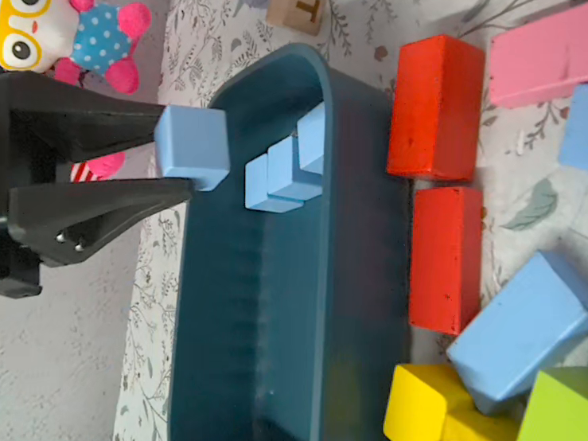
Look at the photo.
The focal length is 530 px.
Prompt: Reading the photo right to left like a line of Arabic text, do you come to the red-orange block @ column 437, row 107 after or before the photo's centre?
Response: before

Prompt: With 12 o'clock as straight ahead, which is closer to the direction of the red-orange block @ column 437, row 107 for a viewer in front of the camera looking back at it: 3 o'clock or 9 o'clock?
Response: 9 o'clock

